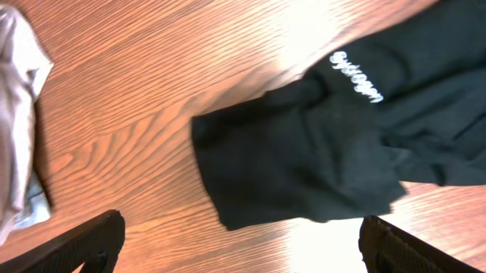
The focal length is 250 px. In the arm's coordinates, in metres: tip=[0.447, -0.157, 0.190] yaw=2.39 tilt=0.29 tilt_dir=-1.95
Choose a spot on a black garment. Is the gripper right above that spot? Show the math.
Black garment: at (307, 152)
Going straight down, the gripper lands at: (260, 139)
Error right in the picture: about 0.051 m
Error up in the picture: about -0.012 m
Picture right, in the arm's axes = (cos(yaw), sin(yaw)) = (cos(2.39), sin(2.39)) = (-0.731, 0.683)
Picture up, in the arm's axes = (-sin(yaw), cos(yaw)) = (-0.683, -0.731)
Move = error right * picture right + error up * picture up = 0.051 * (-0.731, 0.683) + (-0.012) * (-0.683, -0.731) = (-0.029, 0.044) m
Goal = tip + move = (0.447, -0.157) + (-0.029, 0.044) = (0.418, -0.113) m
Distance to move = sqrt((-0.029)^2 + 0.044^2) = 0.053 m
Lined up (within 0.02 m)? 0.053 >= 0.02, so no
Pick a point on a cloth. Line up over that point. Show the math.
Cloth: at (26, 64)
Going straight down, the gripper lands at: (260, 139)
Error right in the picture: about -0.273 m
Error up in the picture: about 0.080 m
Picture right, in the arm's axes = (cos(yaw), sin(yaw)) = (cos(2.39), sin(2.39)) = (-0.731, 0.683)
Picture up, in the arm's axes = (-sin(yaw), cos(yaw)) = (-0.683, -0.731)
Move = error right * picture right + error up * picture up = -0.273 * (-0.731, 0.683) + 0.080 * (-0.683, -0.731) = (0.145, -0.245) m
Goal = tip + move = (0.447, -0.157) + (0.145, -0.245) = (0.592, -0.402) m
Distance to move = sqrt(0.145^2 + (-0.245)^2) = 0.285 m
Lined up before the move (within 0.02 m)? 0.285 >= 0.02, so no
